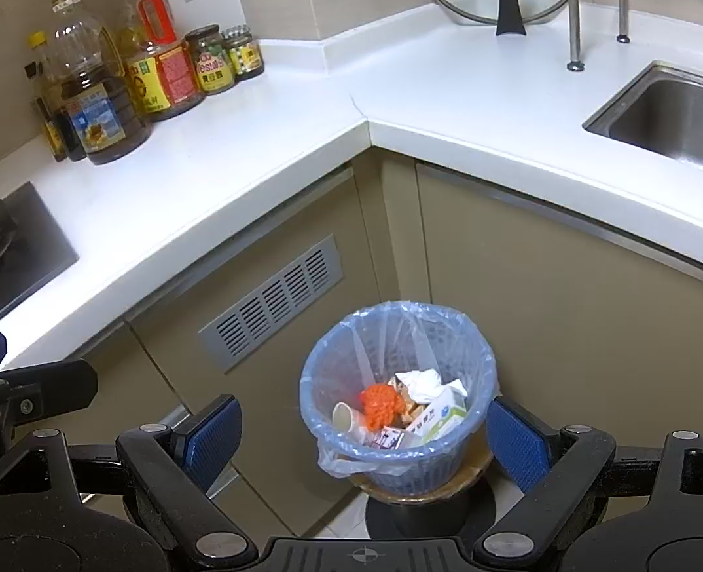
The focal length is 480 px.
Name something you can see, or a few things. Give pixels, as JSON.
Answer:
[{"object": "paper cup", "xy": [343, 415]}]

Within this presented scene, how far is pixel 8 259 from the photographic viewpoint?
53.2 cm

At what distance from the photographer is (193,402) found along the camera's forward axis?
0.60 m

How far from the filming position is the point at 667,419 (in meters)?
0.50

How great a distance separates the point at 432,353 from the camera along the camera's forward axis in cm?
67.9

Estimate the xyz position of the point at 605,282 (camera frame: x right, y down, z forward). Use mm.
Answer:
(276, -4, 479)

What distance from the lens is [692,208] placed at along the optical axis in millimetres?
357

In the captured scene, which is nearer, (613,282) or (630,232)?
(630,232)

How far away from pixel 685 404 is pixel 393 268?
1.598ft

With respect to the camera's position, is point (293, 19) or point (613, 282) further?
point (293, 19)

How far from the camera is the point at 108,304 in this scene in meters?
0.45

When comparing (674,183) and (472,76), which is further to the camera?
(472,76)

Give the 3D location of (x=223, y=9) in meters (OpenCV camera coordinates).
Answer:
(-0.252, -0.540, 0.823)

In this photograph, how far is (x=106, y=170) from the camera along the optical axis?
2.235 feet

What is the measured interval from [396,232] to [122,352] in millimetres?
430

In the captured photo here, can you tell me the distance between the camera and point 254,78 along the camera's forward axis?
2.799ft

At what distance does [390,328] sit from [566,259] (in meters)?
0.27

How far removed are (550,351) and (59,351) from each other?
591mm
